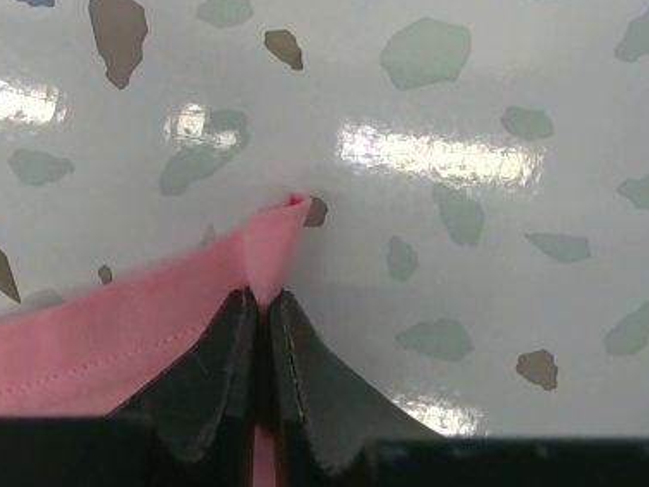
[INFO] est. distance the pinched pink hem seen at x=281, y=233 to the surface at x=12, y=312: 6 centimeters
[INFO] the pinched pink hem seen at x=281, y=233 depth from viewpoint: 15 centimeters
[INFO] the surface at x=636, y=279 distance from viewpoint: 16 centimeters
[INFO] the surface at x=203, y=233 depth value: 15 centimeters
